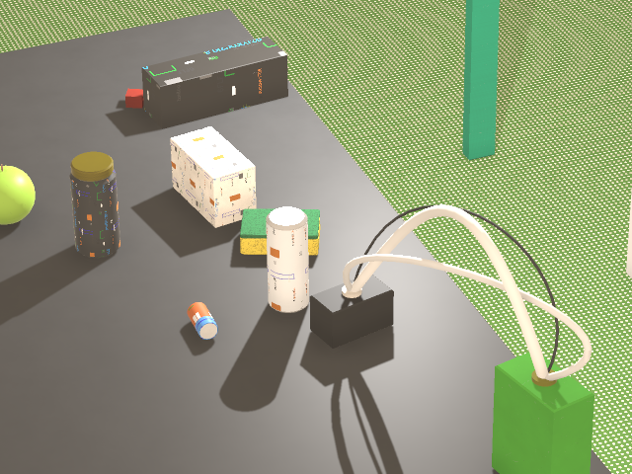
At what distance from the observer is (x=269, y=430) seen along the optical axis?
2.88 metres

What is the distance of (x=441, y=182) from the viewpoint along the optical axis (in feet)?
16.70

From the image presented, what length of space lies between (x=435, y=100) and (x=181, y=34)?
5.612 ft

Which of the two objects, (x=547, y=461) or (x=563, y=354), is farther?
(x=563, y=354)

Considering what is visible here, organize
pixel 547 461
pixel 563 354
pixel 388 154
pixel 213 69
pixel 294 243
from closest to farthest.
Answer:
pixel 547 461, pixel 294 243, pixel 213 69, pixel 563 354, pixel 388 154

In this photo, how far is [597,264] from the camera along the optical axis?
4.82m

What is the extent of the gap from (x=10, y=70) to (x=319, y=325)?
34.05 inches

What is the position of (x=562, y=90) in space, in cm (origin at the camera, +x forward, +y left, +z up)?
(542.3, -55.8, 33.2)

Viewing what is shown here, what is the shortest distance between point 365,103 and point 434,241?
0.59 meters

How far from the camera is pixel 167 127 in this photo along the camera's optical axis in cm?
350.1

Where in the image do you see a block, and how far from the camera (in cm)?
(134, 98), 354.4 cm

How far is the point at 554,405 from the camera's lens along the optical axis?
2.67 metres

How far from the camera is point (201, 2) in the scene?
19.083 ft

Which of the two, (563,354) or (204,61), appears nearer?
(204,61)

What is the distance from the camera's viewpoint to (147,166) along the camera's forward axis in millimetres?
3410

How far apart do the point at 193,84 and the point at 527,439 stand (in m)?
0.98

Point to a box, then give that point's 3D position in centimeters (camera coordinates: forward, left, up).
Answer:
[212,176], at (322.9, 13.9, 8.2)

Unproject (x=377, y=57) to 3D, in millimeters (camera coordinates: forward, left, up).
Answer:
(5566, -144, 417)

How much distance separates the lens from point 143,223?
10.763ft
